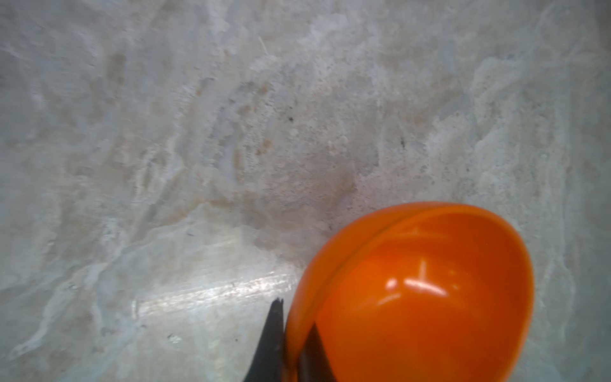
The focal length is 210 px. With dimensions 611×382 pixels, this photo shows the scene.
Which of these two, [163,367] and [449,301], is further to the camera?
[163,367]

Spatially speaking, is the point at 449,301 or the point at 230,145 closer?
the point at 449,301

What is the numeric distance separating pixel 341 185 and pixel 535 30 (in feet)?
0.524

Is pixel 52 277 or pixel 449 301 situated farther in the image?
pixel 52 277

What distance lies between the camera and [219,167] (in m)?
0.142

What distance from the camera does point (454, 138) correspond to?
14.8cm

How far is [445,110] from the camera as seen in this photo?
146mm

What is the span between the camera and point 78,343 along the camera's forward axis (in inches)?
5.94

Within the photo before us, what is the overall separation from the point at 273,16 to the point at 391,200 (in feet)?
0.447

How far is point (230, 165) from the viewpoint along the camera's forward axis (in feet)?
0.465

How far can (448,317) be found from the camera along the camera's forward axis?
110mm

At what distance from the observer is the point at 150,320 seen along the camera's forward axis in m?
0.152

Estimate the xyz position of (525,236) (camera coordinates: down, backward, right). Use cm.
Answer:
(3.2, -16.1, 17.9)

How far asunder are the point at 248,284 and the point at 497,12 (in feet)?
0.781

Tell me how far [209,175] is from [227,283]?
72 mm

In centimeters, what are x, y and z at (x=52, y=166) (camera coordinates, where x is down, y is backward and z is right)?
(-1.5, -13.5, -15.0)

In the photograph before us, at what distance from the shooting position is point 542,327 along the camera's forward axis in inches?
6.79
